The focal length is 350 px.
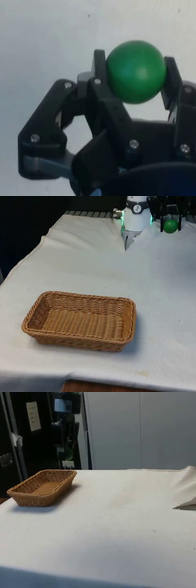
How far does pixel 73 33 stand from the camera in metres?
0.474

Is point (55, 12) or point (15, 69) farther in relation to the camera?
point (15, 69)

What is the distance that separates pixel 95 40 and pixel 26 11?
0.317 ft

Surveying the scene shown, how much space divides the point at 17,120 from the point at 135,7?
0.814ft

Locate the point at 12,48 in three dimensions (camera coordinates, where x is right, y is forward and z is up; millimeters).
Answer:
(-118, 489, 69)

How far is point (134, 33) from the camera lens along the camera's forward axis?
1.541ft

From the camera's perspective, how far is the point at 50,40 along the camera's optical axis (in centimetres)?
48.0

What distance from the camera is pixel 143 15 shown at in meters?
0.458

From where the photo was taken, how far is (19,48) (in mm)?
489

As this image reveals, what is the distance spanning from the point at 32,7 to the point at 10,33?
0.049 meters

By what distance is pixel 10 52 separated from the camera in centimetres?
49.2

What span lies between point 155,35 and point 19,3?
0.596ft

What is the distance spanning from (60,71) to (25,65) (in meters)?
0.050

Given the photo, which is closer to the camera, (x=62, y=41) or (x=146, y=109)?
(x=62, y=41)

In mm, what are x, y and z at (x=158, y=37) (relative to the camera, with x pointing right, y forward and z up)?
(80, 471, 80)

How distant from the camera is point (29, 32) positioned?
0.477 meters

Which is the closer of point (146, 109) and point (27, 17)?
point (27, 17)

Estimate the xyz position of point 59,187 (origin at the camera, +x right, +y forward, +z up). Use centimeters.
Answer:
(-6.9, 61.3, -15.8)

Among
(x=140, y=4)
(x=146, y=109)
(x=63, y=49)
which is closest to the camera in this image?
(x=140, y=4)

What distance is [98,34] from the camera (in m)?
0.473

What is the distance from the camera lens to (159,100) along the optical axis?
51.6cm

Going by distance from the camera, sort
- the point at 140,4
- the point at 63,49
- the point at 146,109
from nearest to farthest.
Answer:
1. the point at 140,4
2. the point at 63,49
3. the point at 146,109
